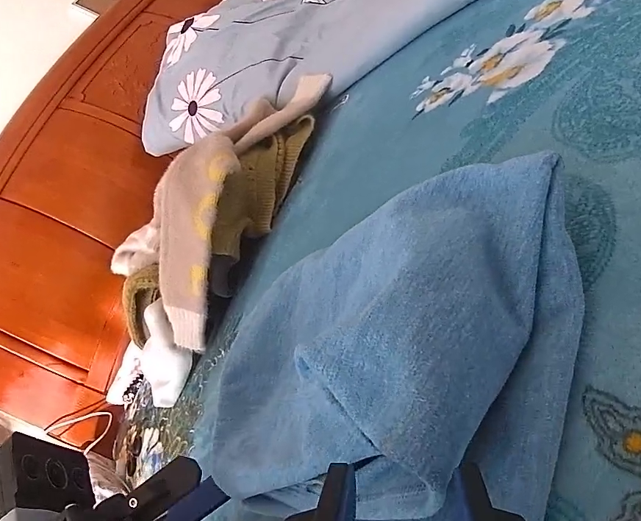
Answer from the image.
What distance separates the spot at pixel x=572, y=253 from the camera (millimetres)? 154 millimetres
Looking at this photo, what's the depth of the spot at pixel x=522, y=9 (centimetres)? 36.1 centimetres
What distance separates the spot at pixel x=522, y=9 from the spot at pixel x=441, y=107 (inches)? 5.4 inches
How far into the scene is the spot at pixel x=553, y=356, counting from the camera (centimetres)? 14.4 centimetres
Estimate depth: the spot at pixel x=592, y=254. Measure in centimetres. 16.5 centimetres
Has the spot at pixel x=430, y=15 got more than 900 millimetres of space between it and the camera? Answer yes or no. No
